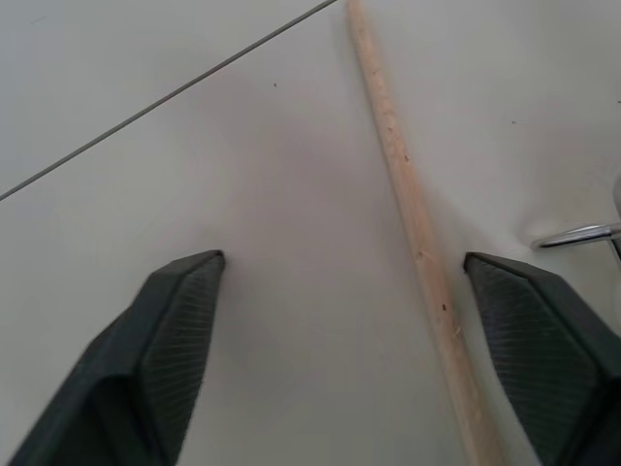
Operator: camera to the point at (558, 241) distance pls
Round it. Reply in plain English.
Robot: Its depth is about 0.09 metres.
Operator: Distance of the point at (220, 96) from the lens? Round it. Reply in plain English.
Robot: The depth is 0.12 metres.
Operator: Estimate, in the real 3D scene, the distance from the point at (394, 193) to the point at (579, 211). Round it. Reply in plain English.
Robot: Just about 0.05 metres.
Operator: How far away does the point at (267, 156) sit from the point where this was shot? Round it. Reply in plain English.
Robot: 0.11 metres from the camera.
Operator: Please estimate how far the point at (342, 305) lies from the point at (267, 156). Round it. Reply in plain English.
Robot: They're about 0.05 metres apart.
